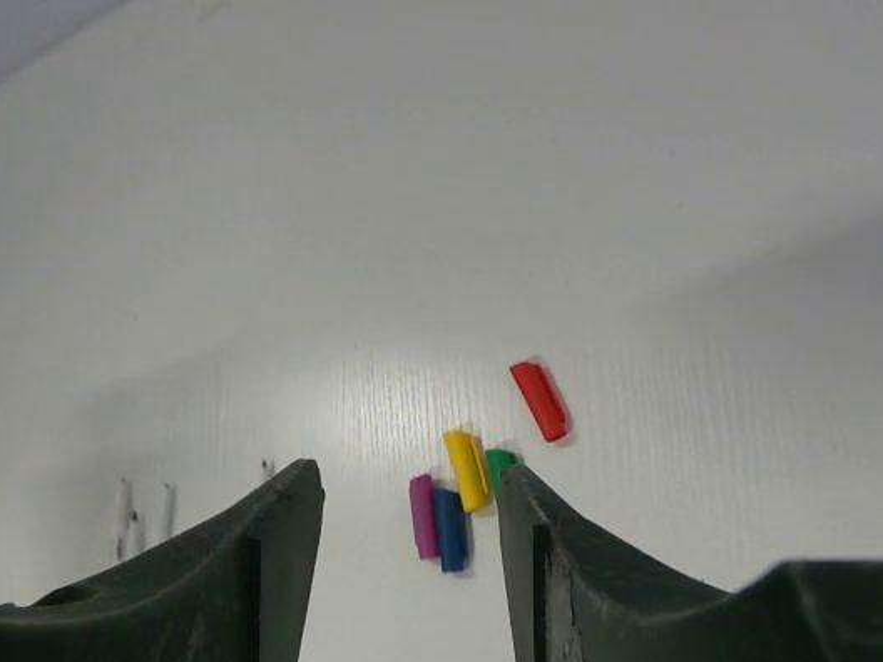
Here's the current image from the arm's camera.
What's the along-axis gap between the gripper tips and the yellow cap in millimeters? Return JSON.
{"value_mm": 106}

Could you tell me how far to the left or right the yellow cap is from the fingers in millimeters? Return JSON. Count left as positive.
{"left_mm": -18}

